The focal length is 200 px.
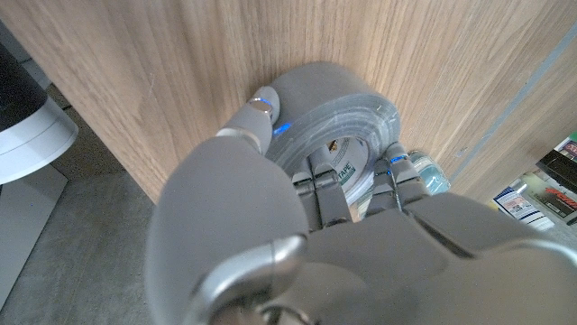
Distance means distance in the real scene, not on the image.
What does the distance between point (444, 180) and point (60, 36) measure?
0.346 metres

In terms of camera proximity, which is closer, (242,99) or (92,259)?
(242,99)

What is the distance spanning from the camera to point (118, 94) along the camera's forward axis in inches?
4.86

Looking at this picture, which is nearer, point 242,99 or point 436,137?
point 242,99

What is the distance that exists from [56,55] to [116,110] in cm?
3.3

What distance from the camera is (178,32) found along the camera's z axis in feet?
0.365

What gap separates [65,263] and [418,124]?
1.265 metres

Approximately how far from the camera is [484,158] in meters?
0.302

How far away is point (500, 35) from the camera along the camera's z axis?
0.549ft

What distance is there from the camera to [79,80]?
0.374 ft

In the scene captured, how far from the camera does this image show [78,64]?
109mm

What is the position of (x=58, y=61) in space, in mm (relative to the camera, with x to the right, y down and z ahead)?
(-123, -54, 107)

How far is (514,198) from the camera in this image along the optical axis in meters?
0.784

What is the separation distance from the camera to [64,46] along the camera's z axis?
103 mm

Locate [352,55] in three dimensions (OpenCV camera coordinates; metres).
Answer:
(0.046, -0.079, 0.146)

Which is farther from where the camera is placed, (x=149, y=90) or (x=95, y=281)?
(x=95, y=281)

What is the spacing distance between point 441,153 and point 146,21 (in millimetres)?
321
